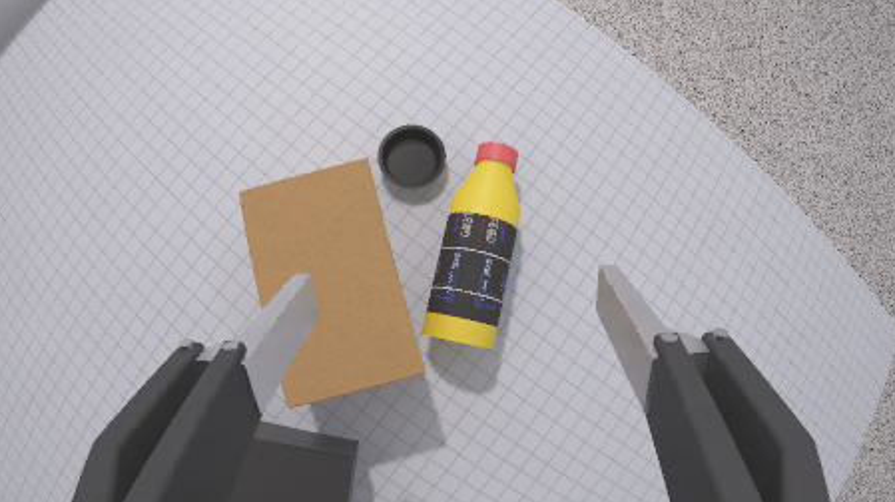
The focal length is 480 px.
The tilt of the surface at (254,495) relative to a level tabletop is 0 deg.
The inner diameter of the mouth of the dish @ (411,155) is 1.7 in.
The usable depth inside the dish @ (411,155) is 0.5 in.
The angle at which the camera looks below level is 79 deg.
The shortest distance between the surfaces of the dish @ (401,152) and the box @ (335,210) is 0.5 in.
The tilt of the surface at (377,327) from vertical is 90 deg.
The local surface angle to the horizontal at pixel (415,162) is 0 deg.
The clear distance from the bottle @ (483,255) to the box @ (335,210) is 0.2 in.
